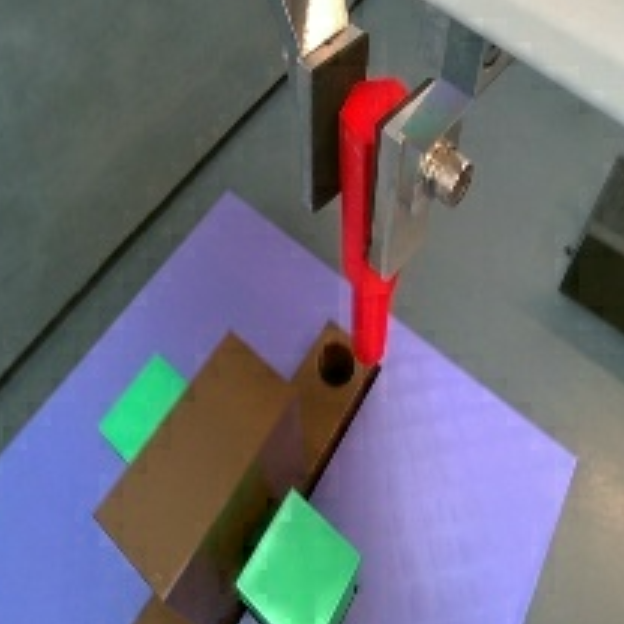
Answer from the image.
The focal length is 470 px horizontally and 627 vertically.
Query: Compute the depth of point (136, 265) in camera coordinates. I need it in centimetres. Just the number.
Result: 34.9
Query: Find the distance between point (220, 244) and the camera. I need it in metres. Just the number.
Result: 0.285
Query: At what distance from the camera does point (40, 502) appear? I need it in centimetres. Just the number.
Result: 22.2
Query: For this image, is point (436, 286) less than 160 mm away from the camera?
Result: no
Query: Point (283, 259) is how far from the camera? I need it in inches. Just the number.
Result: 11.0
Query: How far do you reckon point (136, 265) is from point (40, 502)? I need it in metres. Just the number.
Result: 0.157
